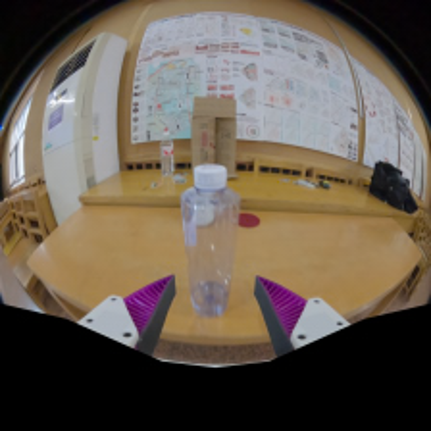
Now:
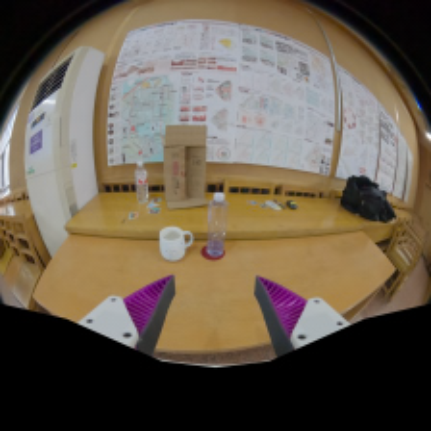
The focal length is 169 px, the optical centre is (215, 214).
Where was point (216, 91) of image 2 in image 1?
[242, 72]
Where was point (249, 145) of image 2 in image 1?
[278, 124]
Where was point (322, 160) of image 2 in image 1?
[349, 145]
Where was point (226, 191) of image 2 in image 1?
[256, 170]
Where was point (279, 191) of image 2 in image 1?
[310, 174]
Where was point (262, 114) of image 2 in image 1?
[289, 95]
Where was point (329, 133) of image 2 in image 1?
[354, 119]
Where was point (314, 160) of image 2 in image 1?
[342, 144]
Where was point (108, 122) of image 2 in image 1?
[133, 101]
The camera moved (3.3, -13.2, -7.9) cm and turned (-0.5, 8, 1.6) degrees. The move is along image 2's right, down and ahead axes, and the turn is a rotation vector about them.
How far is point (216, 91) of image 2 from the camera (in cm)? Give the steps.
Same point in image 1: (242, 72)
Lens distortion: too large to triangulate
Estimated depth ≈ 81.3 cm
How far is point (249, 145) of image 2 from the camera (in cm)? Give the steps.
Same point in image 1: (278, 124)
Lens distortion: too large to triangulate
Estimated depth ≈ 99.1 cm
